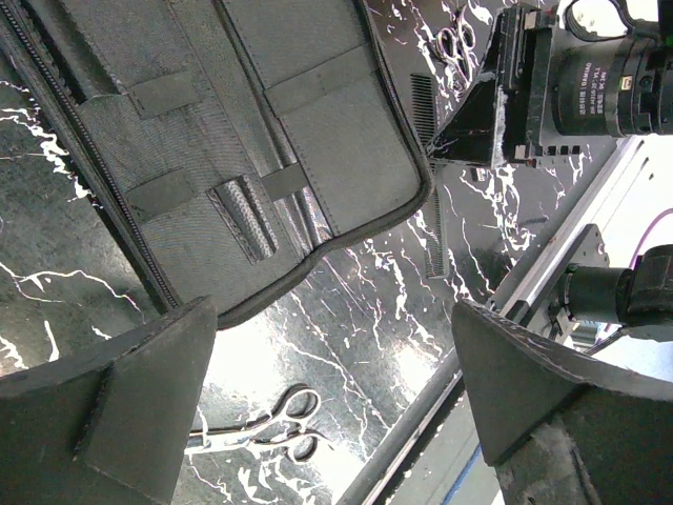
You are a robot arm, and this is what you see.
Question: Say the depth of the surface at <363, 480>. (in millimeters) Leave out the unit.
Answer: 331

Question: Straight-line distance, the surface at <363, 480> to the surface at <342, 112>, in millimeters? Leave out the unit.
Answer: 287

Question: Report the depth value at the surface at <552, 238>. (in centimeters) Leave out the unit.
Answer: 48.2

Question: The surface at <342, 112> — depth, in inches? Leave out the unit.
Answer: 11.3

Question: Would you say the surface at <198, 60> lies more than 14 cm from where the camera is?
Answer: Yes

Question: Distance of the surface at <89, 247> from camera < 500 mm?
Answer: Yes

